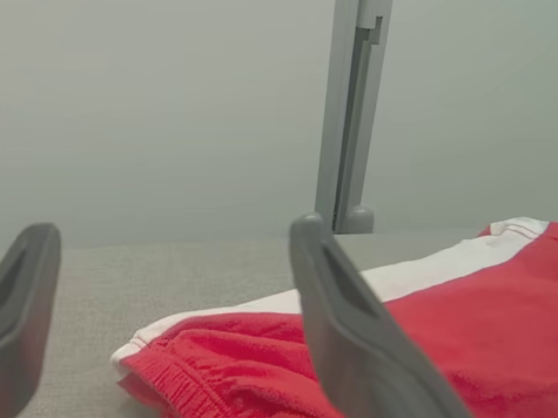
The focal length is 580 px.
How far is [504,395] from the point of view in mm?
281

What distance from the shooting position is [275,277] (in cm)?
41.6

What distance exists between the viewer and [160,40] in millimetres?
669

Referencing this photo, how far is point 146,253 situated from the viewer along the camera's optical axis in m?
0.45

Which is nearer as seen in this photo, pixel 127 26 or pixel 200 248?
pixel 200 248

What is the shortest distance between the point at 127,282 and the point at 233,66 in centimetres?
38.7

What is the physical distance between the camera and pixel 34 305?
8.3cm

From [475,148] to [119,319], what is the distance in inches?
25.44

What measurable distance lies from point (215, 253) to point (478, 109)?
1.728 ft

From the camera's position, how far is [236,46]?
698 mm

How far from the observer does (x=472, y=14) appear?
2.516 ft

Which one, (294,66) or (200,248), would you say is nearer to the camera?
(200,248)

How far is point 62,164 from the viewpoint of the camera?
0.70m

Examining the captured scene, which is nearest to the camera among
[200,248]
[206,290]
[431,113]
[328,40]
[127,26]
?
[206,290]

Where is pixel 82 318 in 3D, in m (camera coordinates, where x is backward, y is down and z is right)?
(-0.354, 0.069, -0.121)

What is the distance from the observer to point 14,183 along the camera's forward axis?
69.6 centimetres

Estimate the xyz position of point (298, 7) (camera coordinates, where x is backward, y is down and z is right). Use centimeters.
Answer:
(-69.9, -24.3, 2.6)

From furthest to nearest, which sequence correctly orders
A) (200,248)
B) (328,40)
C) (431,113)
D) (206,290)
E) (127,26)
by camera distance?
1. (431,113)
2. (328,40)
3. (127,26)
4. (200,248)
5. (206,290)

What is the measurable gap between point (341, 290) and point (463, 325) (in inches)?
10.23

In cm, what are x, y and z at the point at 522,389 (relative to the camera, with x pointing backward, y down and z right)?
(-28.0, 7.9, 10.5)

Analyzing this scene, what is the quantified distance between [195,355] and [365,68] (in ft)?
1.92

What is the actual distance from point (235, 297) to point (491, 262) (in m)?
0.16
